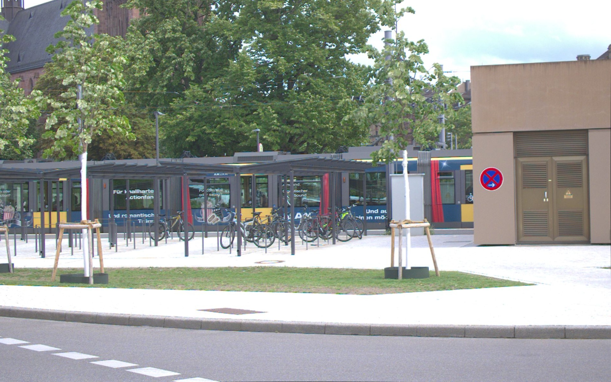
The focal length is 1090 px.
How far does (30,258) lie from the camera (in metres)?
30.1

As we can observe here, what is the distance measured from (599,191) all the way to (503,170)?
94.3 inches

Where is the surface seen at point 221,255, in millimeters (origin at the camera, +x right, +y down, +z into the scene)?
(-2242, 1837, 29598)

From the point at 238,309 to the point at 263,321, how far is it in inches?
64.4

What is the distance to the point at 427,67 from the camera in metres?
21.6

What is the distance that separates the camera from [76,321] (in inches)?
528

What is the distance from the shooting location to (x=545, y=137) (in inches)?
1083

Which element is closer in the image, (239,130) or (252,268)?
(252,268)

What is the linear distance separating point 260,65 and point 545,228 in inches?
1840

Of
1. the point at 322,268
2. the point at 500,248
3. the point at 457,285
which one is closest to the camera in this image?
the point at 457,285

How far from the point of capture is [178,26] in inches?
3032

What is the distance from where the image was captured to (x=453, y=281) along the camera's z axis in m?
19.5

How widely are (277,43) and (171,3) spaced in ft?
36.7

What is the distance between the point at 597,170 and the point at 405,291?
11.6 m

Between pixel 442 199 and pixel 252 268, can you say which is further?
pixel 442 199

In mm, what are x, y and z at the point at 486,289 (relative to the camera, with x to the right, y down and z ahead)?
(2883, 1599, 17206)

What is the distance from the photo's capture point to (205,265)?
26.5m

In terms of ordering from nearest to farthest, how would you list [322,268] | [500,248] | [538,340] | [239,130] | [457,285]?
[538,340], [457,285], [322,268], [500,248], [239,130]

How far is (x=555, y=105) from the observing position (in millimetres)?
27130

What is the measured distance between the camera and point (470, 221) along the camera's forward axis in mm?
40465

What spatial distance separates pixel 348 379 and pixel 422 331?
10.3 feet

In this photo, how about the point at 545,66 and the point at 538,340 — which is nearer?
the point at 538,340

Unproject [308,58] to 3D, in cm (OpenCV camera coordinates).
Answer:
(33, -845, 7209)
